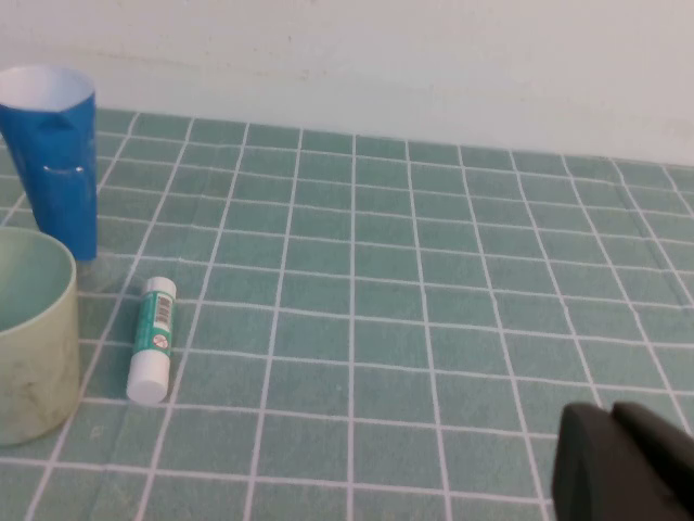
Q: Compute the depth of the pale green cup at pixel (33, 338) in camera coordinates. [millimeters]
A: 263
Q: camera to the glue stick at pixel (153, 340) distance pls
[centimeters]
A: 34.9
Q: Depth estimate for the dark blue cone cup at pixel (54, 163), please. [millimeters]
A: 338
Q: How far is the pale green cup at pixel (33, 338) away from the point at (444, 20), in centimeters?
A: 40.8
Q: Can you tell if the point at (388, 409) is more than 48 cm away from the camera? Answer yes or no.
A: no
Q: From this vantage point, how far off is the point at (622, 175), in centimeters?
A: 59.9
